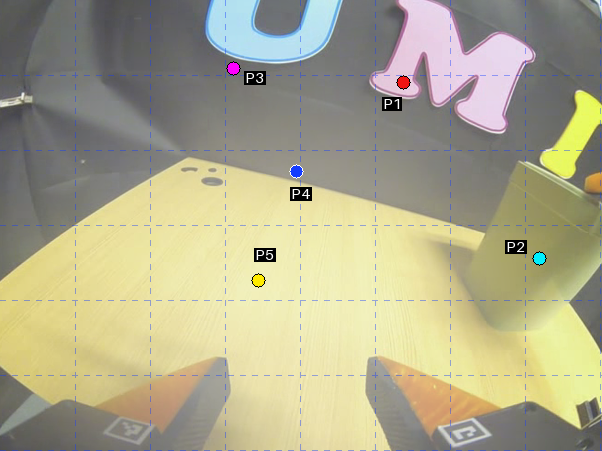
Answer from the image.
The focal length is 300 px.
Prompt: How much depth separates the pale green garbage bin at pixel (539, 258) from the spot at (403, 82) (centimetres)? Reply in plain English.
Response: The front-to-back separation from the pale green garbage bin at pixel (539, 258) back to the spot at (403, 82) is 23.0 cm.

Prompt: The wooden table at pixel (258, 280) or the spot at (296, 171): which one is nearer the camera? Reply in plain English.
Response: Of the wooden table at pixel (258, 280) and the spot at (296, 171), the shallower in depth is the wooden table at pixel (258, 280).

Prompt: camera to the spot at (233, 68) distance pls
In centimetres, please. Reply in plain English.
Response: The z-distance from the camera to the spot at (233, 68) is 58.8 cm.

